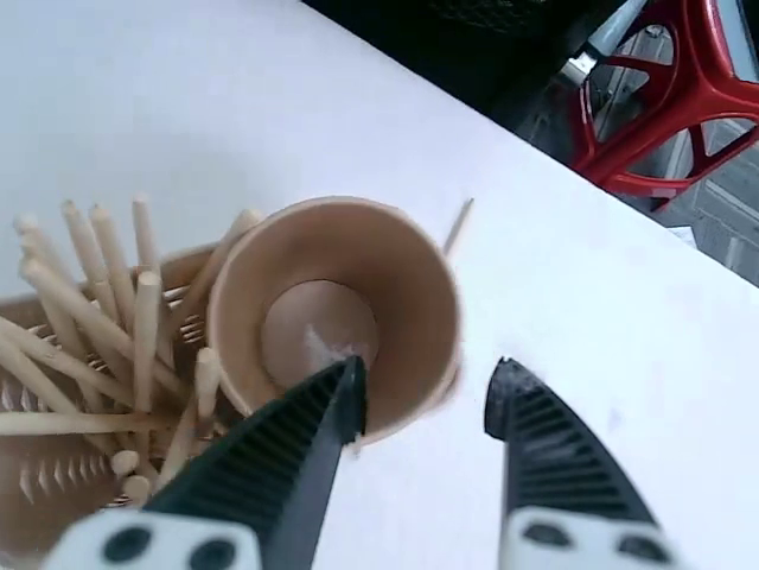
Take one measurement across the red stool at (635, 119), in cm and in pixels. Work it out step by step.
True size ≈ 41.1 cm
Opposite edges: (573, 163), (729, 54)
Size in the image = √((729 - 573)² + (163 - 54)²) = 190 px
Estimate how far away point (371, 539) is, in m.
0.306
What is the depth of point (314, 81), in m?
0.372
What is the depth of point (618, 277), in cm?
39.9
